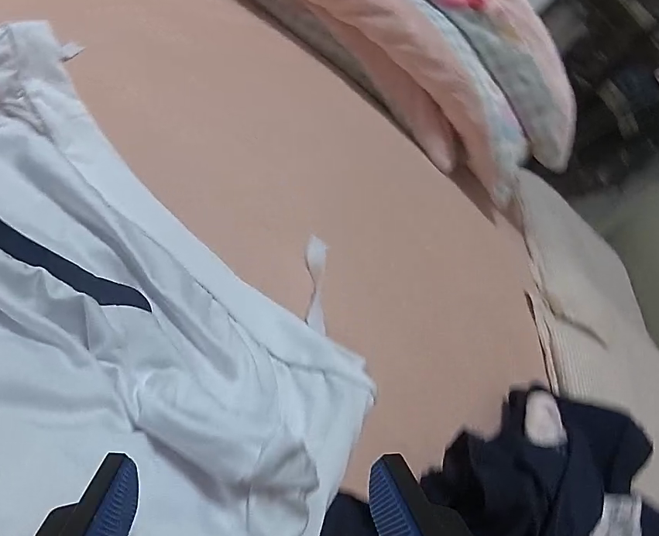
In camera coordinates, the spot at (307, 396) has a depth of 9.5 inches.
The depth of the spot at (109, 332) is 7.6 inches.
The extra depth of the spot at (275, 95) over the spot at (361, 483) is 11.2 inches.
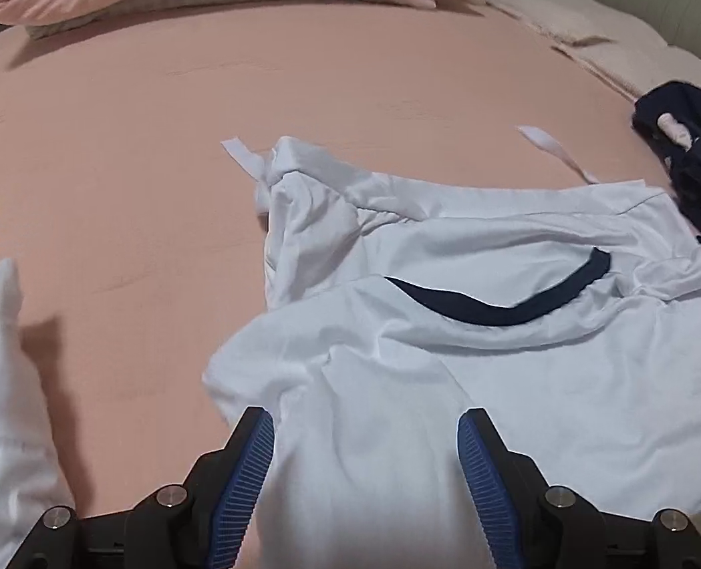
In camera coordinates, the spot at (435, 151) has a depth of 13.1 inches.
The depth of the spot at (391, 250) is 9.4 inches.
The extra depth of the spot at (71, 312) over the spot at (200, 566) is 6.1 inches.
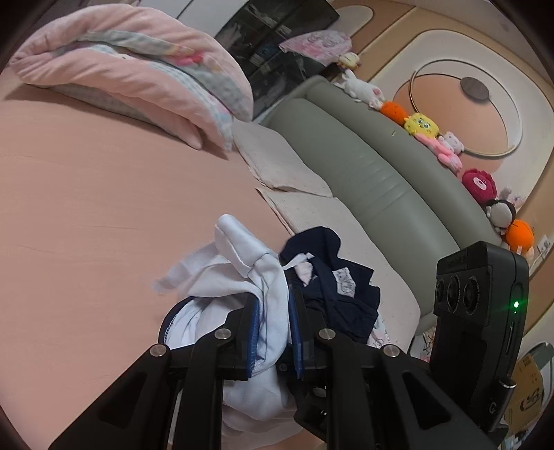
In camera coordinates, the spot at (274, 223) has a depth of 23.6 inches.
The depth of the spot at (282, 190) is 30.8 inches.
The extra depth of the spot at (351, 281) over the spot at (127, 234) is 7.7 inches.
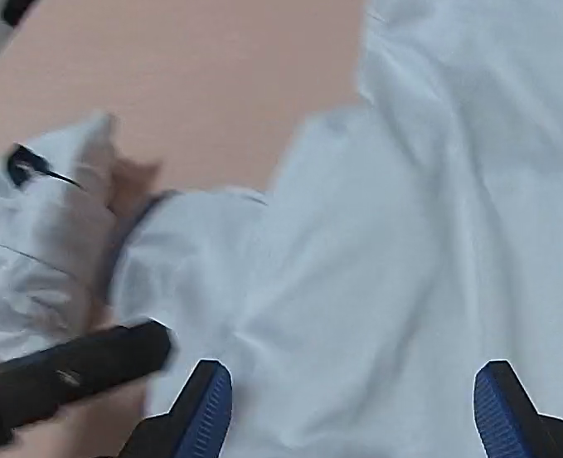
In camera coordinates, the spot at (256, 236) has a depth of 8.7 inches.
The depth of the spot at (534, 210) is 7.1 inches.
